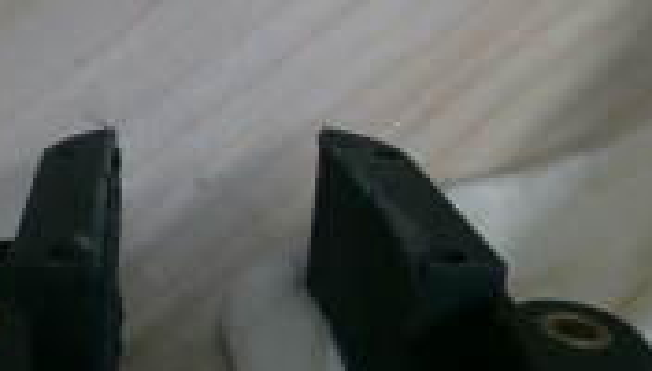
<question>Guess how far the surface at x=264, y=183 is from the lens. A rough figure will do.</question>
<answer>Around 119 mm</answer>
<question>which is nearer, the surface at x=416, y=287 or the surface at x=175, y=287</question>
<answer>The surface at x=416, y=287</answer>
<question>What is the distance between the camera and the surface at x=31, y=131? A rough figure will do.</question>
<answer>Around 114 mm</answer>
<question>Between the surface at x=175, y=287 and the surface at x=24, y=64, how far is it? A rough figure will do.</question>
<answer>Around 41 mm</answer>
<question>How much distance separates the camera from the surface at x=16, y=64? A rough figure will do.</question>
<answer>Around 116 mm</answer>
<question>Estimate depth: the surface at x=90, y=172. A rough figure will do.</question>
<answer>Around 83 mm</answer>
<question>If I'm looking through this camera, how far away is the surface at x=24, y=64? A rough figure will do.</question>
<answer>Around 116 mm</answer>
